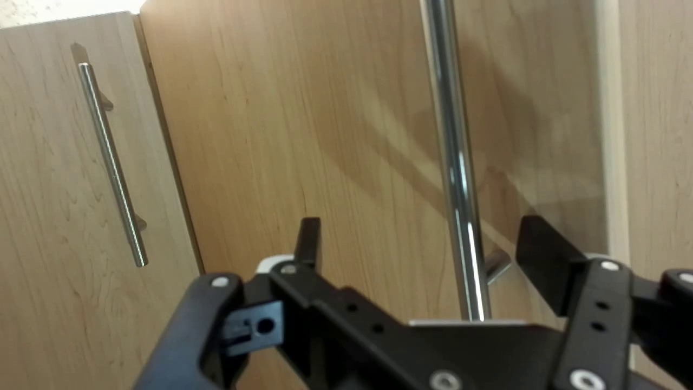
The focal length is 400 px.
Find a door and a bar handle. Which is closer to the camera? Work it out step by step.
Door: at (259, 136), depth: about 43.3 cm
Bar handle: at (114, 163), depth: about 38.8 cm
Depths: 38.8 < 43.3
Answer: bar handle
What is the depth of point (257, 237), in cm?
45.1
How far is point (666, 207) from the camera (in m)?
0.518
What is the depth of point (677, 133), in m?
0.501
